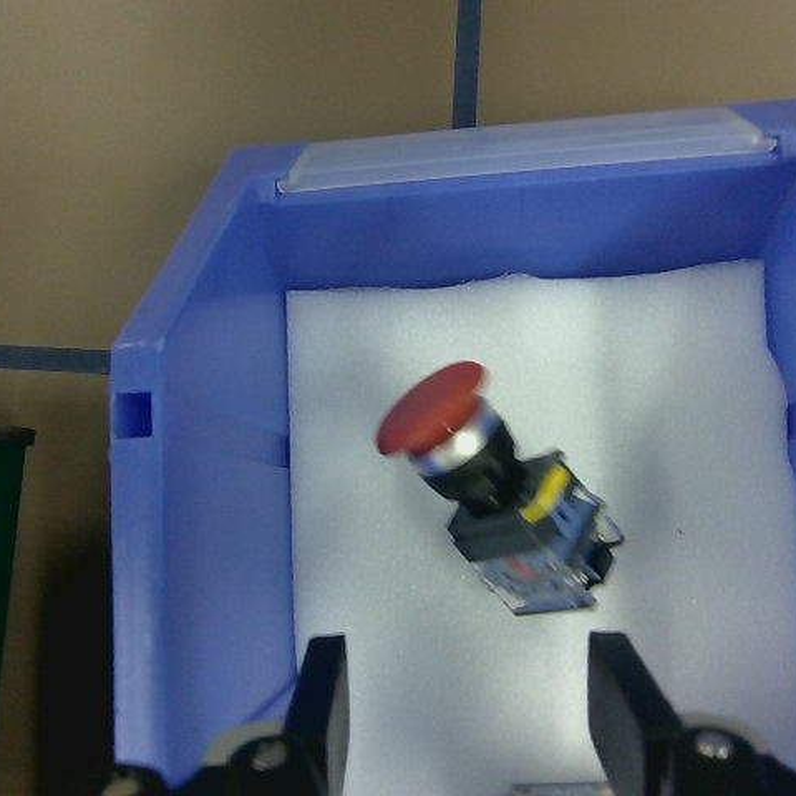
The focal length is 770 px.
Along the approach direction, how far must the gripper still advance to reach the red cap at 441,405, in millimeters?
73 mm
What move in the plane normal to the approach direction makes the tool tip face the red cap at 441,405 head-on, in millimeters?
left: 3 mm; up: 48 mm
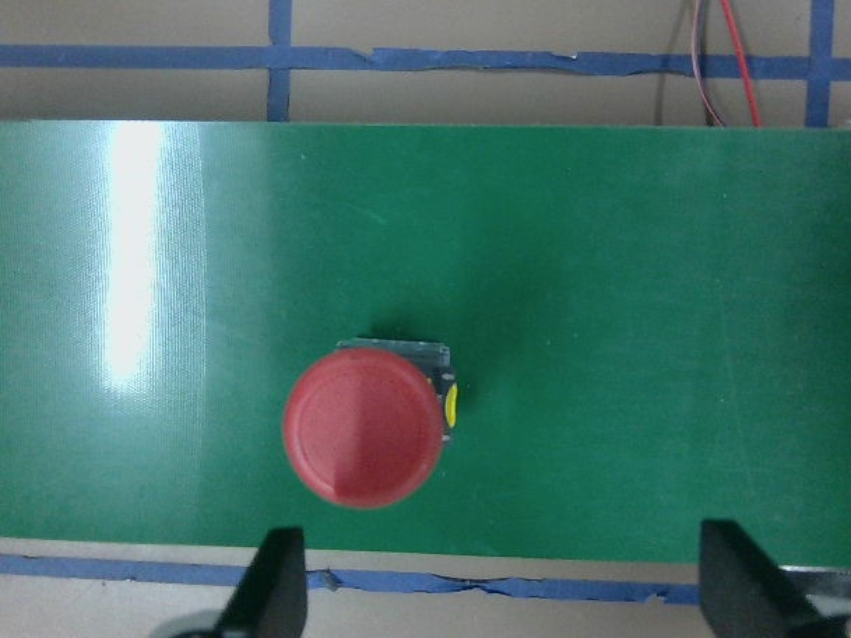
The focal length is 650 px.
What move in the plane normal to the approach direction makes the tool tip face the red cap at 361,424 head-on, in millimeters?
left: 33 mm; up: 29 mm
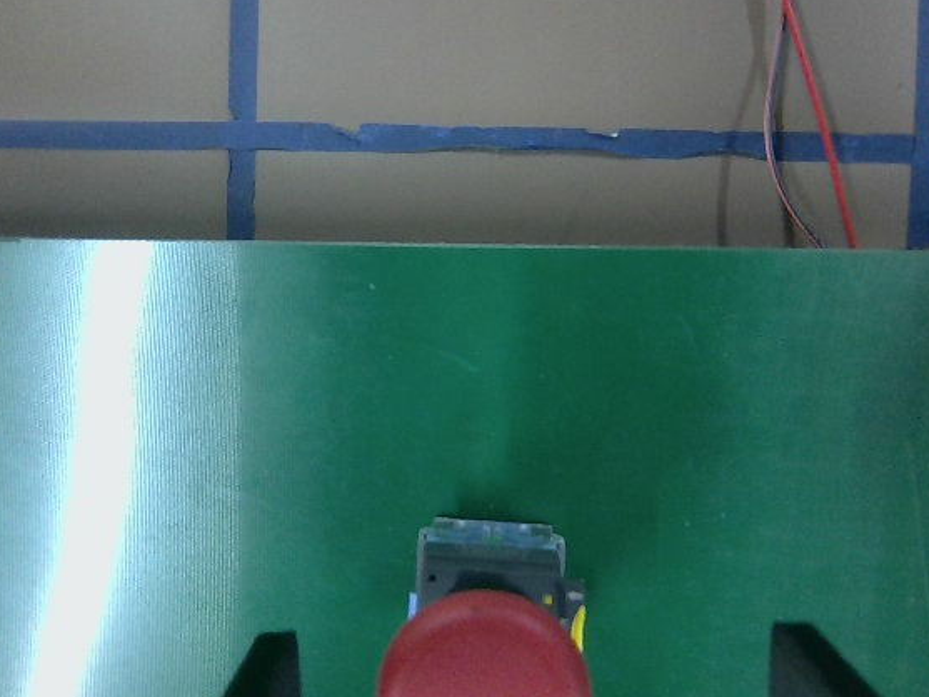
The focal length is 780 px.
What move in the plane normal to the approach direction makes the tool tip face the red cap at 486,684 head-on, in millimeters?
left: 9 mm; down: 6 mm
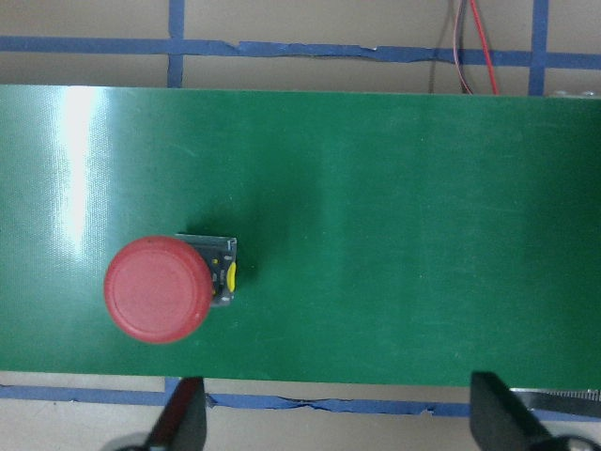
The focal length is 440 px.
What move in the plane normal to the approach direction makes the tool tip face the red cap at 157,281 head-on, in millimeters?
left: 64 mm; up: 38 mm
